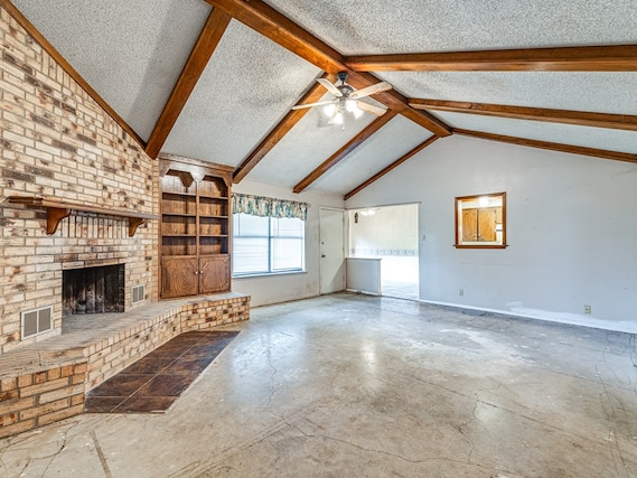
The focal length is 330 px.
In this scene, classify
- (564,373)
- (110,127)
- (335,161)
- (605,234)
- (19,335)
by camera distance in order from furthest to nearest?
(335,161) → (605,234) → (110,127) → (564,373) → (19,335)

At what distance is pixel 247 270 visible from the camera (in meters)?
6.17

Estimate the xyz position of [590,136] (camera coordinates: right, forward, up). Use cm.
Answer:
(341, 402, 129)

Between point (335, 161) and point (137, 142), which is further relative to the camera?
point (335, 161)

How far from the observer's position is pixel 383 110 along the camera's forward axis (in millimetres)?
4206

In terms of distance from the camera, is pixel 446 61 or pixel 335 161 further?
pixel 335 161

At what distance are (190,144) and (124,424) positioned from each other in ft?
11.8

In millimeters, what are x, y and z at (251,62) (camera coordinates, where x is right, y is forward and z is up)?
(-715, 3485, 1888)

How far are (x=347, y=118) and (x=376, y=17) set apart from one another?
243 cm

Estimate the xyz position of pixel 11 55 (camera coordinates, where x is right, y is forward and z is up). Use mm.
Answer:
(-2352, 2534, 1408)

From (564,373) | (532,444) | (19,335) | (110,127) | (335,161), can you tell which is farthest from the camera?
(335,161)

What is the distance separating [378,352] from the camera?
3.71 meters

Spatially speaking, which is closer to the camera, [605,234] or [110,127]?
[110,127]

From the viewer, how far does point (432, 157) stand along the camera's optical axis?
635 cm

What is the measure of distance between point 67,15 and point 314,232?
5349 mm

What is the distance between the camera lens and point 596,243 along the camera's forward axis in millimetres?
4621

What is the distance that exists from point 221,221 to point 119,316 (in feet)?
7.56

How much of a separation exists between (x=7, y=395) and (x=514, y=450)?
3.27 meters

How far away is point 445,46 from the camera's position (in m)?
2.83

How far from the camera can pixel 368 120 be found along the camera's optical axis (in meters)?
5.30

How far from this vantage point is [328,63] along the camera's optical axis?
11.4 feet

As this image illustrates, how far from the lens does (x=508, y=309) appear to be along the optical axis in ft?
17.8

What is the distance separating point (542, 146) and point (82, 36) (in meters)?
5.87
